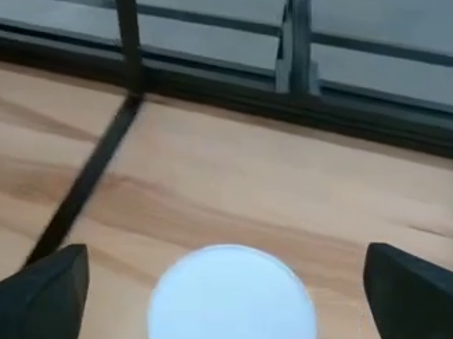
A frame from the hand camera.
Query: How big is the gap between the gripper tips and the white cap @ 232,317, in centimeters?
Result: Approx. 1.8 centimeters
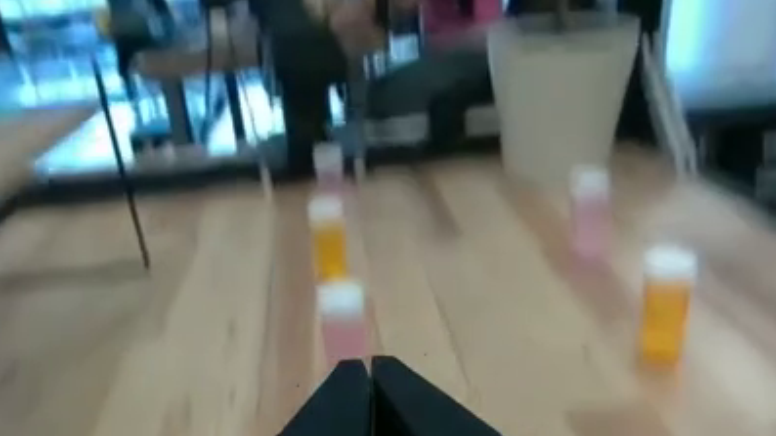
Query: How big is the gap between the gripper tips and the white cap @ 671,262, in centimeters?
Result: Approx. 29.7 centimeters
